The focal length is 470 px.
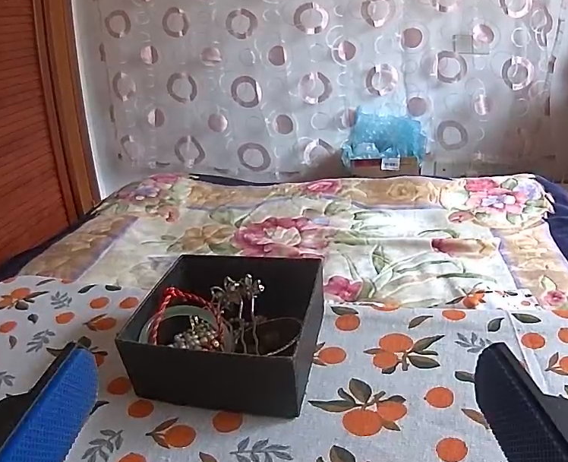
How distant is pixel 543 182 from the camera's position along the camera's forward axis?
1.341 meters

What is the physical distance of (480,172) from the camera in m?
2.053

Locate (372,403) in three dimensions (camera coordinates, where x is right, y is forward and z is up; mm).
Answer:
(62, 308, -121)

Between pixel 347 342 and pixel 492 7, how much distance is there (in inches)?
77.08

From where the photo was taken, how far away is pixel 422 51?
6.351ft

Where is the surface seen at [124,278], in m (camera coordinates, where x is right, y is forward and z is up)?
(-0.372, 1.048, -0.112)

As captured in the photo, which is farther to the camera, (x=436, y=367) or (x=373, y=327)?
(x=373, y=327)

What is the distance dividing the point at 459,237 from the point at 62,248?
39.99 inches

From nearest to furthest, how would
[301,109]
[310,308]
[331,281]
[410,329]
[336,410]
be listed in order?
[336,410] < [310,308] < [410,329] < [331,281] < [301,109]

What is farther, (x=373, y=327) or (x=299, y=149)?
(x=299, y=149)

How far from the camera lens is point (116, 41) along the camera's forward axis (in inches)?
83.23

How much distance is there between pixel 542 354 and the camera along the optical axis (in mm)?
324

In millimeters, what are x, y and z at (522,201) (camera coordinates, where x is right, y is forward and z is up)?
(711, 1264, 84)

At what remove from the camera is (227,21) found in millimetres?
2003

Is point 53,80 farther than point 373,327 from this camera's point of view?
Yes

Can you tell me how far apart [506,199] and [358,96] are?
3.299ft

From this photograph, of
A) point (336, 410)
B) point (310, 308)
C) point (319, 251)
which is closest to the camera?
point (336, 410)

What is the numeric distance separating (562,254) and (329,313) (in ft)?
2.839

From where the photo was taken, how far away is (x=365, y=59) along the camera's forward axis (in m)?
2.002

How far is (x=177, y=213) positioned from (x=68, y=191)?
0.380 meters

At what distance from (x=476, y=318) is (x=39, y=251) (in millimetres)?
1085

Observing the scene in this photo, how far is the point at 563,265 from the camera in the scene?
0.951m

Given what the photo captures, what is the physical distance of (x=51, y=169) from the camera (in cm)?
131.6
